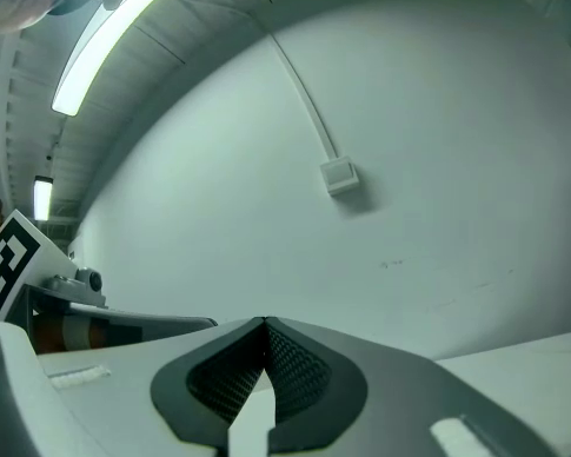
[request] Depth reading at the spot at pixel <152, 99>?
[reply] 38.1 in.
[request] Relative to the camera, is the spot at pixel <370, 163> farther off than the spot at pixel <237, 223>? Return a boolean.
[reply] False
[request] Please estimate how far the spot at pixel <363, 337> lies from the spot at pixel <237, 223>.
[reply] 20.9 in.
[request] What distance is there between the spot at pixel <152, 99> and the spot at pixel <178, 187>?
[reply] 38.1 in.
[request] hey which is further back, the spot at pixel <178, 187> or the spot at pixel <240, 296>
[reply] The spot at pixel <178, 187>.
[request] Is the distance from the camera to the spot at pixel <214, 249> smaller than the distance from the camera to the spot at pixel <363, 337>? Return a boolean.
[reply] False
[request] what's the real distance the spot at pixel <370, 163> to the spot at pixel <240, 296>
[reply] 22.9 in.
